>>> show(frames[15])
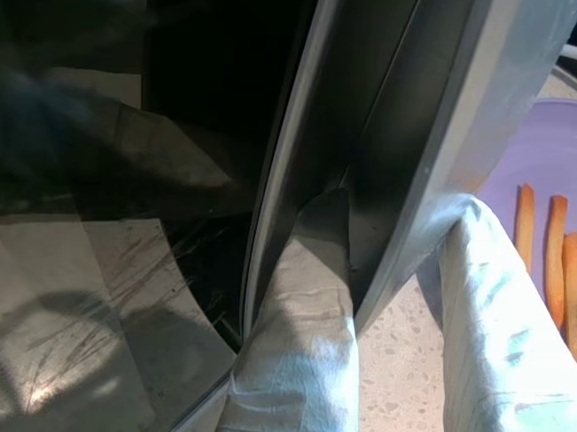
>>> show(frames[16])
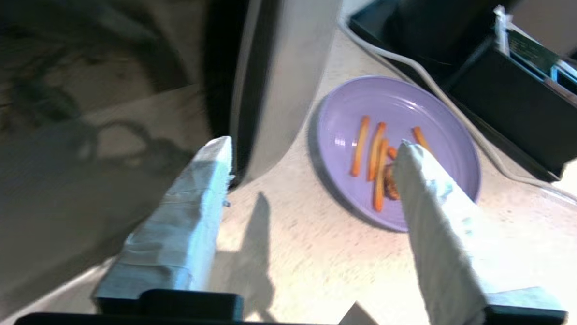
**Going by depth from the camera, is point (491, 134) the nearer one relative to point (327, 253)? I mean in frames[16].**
No.

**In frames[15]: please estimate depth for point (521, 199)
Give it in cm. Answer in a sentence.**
I'd say 31.9 cm.

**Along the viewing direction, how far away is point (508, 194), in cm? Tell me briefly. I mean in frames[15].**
About 32.5 cm.

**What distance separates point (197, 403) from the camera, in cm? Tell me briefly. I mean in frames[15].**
Approximately 25.1 cm.

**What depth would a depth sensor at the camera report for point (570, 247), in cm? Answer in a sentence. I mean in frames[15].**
Point (570, 247) sits about 30.4 cm away.

